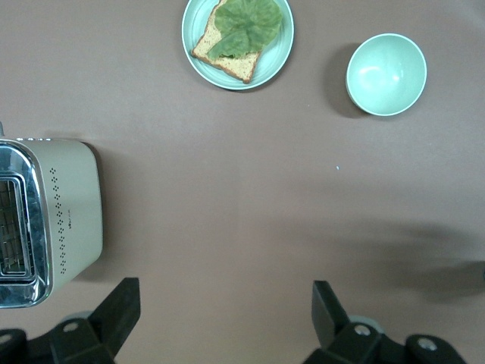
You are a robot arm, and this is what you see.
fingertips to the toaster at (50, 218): 15.0in
